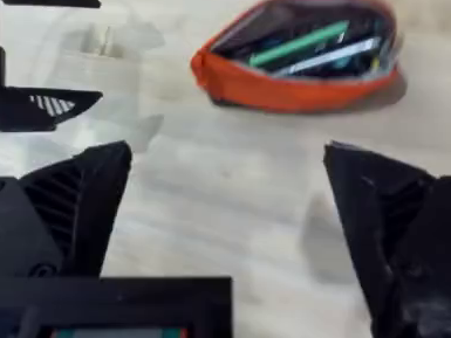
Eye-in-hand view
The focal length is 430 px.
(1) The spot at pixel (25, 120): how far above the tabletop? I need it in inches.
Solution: 6.8
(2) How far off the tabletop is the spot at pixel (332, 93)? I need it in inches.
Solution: 3.2
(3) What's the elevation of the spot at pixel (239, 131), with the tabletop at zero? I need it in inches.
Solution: 0.0
